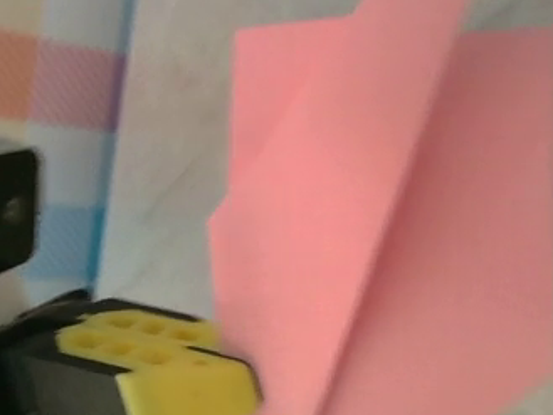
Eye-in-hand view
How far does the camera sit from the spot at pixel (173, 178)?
57.2 cm
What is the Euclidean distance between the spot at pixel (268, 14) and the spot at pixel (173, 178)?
17.3 cm
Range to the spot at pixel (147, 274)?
60.6 cm
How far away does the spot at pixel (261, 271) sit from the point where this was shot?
19.2 cm
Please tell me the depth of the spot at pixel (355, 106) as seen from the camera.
17.2 cm
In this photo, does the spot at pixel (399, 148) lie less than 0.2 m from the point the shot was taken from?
yes
